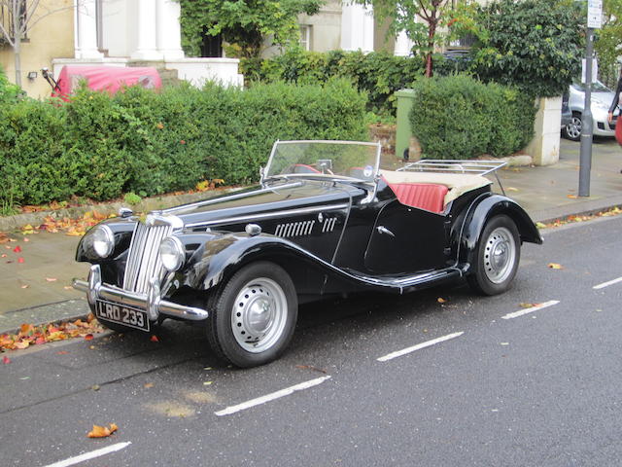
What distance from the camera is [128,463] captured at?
414 centimetres

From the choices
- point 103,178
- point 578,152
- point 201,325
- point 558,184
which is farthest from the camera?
point 578,152

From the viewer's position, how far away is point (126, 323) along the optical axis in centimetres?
551

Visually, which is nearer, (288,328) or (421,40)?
(288,328)

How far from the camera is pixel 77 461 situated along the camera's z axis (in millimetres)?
4164

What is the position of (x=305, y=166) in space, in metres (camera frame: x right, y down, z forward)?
(-0.05, -0.56, 6.87)

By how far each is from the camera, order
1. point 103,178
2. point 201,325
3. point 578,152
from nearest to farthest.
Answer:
1. point 201,325
2. point 103,178
3. point 578,152

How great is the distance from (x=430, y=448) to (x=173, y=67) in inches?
649

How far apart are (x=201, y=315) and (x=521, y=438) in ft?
6.73

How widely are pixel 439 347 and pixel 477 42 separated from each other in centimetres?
1155

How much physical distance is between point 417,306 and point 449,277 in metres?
0.44

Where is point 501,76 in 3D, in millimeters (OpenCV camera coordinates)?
(3793, -3133, 16172)

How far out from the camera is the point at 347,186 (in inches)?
258

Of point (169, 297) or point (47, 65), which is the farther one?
point (47, 65)

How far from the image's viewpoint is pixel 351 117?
12922mm

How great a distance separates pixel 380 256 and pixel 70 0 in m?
11.6

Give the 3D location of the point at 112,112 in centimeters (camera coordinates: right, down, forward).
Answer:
(-247, -150, 1005)

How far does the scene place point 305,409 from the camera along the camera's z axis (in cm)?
484

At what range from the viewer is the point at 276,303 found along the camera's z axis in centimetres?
561

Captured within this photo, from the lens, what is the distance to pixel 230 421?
4.65 metres

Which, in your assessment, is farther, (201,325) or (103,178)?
(103,178)

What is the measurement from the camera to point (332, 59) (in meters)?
19.4

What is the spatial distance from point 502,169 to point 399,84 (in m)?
3.17
